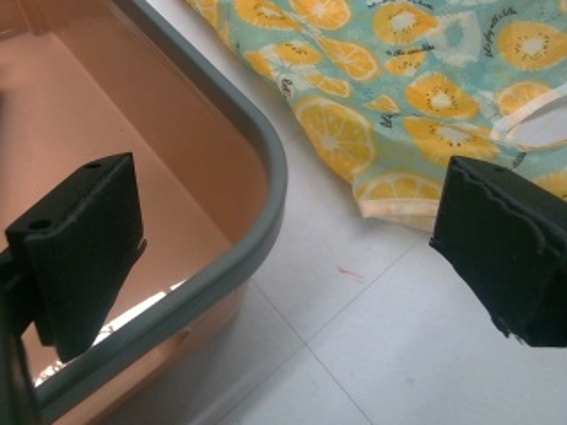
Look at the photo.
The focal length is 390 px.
Question: How far does the surface at (x=454, y=344) lie from the point of view of this shot (mm)?
Answer: 179 millimeters

Question: So how far away from us is the surface at (x=259, y=239) in this picture (mm)?
Answer: 102 millimeters

Question: Depth ordering question: the surface at (x=319, y=135) in front of the surface at (x=85, y=278) relative to the camera? Write 1 for yes and 0 for no.
Answer: 0

